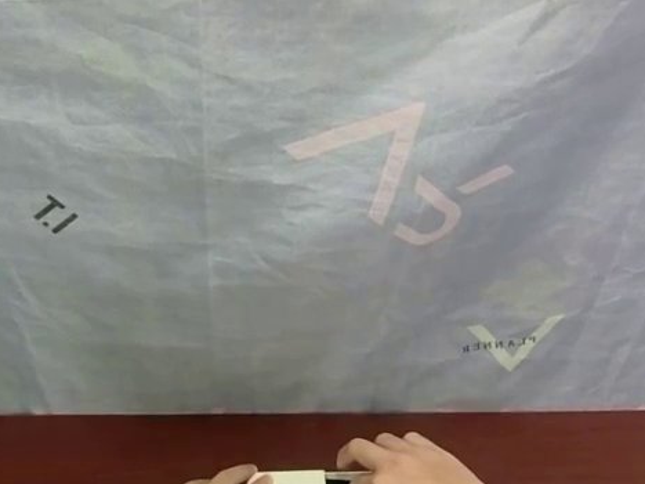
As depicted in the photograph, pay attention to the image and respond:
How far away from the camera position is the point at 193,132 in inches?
19.96

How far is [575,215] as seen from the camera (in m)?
0.628

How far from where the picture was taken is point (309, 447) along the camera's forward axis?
0.728 meters

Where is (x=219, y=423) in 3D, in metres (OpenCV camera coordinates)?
(-0.121, 0.237, 0.755)

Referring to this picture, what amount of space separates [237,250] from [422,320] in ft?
0.738

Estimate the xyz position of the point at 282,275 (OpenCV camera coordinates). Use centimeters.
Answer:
(-3.6, 3.4, 59.2)

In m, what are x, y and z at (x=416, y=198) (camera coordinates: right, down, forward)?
(0.079, -0.040, 0.554)

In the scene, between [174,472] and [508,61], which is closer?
[508,61]

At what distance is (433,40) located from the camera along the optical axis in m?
0.491

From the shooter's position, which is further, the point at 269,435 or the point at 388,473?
the point at 269,435

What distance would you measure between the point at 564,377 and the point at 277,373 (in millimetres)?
350

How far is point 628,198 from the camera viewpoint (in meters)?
0.619

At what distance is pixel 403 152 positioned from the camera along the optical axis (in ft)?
1.723

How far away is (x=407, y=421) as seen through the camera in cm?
78.3

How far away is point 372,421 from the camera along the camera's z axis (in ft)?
2.568

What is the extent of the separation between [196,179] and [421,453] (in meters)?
0.323

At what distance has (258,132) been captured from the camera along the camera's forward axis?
51.4 cm

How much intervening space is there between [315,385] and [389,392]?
0.091 metres

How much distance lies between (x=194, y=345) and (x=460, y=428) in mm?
345

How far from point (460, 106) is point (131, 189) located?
10.58 inches
